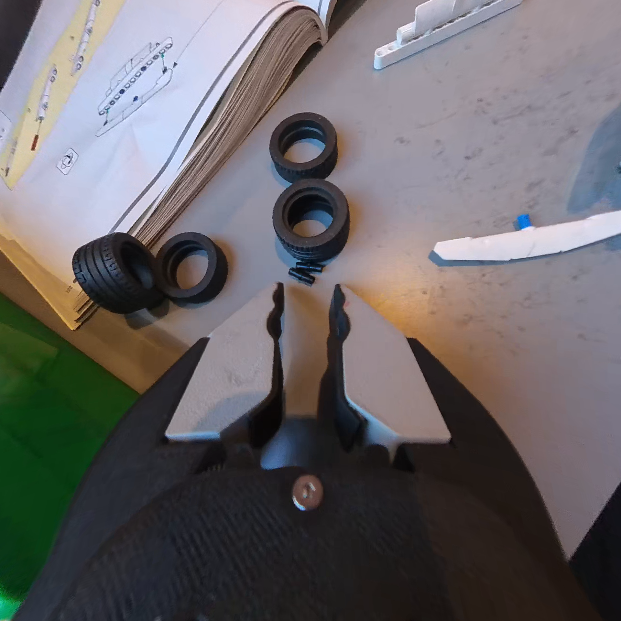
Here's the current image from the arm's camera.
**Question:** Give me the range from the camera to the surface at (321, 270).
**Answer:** From the lens, the surface at (321, 270) is about 15.7 cm away.

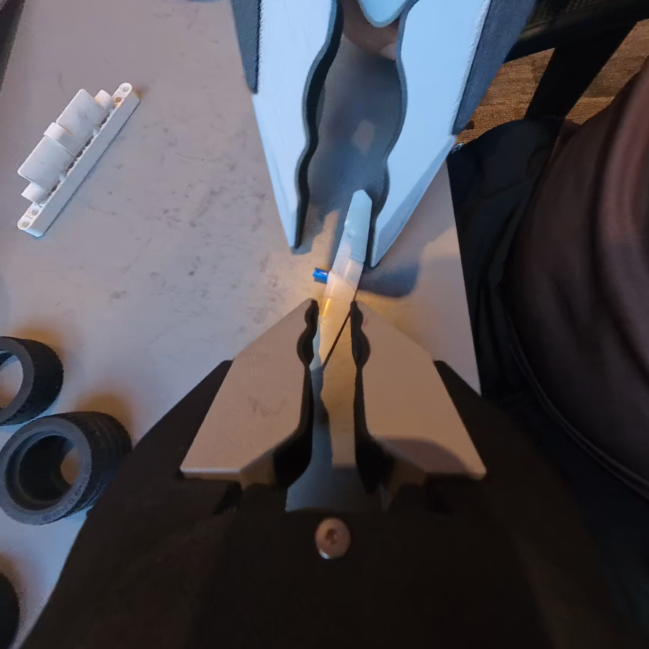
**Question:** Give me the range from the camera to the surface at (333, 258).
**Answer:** From the lens, the surface at (333, 258) is about 16.1 cm away.

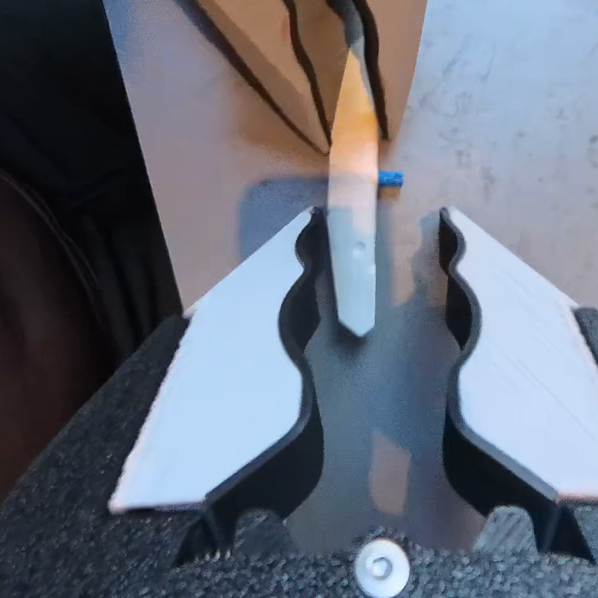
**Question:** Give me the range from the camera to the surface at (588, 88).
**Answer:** From the lens, the surface at (588, 88) is about 14.4 cm away.

